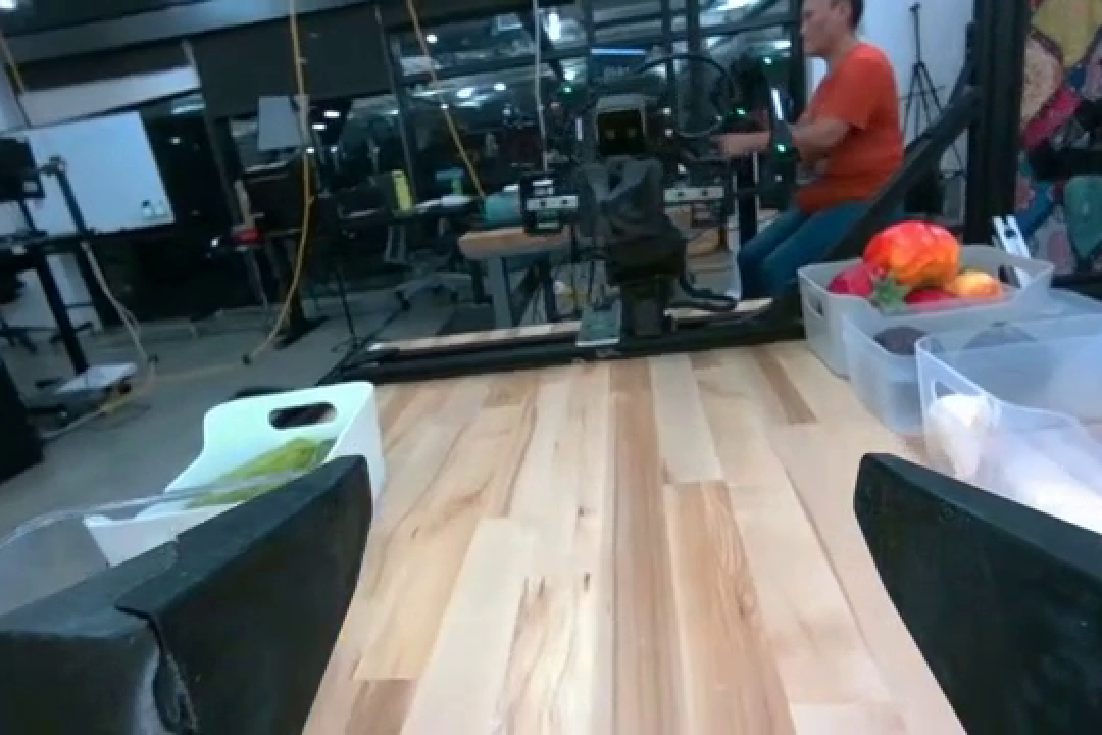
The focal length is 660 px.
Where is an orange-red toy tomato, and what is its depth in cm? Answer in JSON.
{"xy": [911, 248], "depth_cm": 59.8}
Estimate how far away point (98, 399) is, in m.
3.814
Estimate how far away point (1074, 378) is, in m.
0.468
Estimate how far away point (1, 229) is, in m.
3.688
